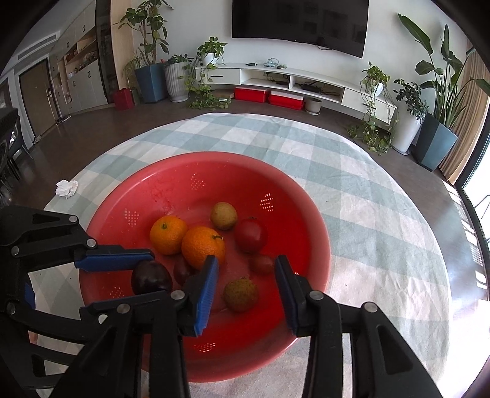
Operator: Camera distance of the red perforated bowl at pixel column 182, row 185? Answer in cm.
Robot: 19.4 centimeters.
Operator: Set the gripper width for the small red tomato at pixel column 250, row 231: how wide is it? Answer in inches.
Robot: 1.2 inches.
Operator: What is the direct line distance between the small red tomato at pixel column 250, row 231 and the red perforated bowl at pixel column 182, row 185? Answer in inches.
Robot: 3.5 inches.
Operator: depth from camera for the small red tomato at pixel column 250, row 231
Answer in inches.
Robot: 6.6 inches.
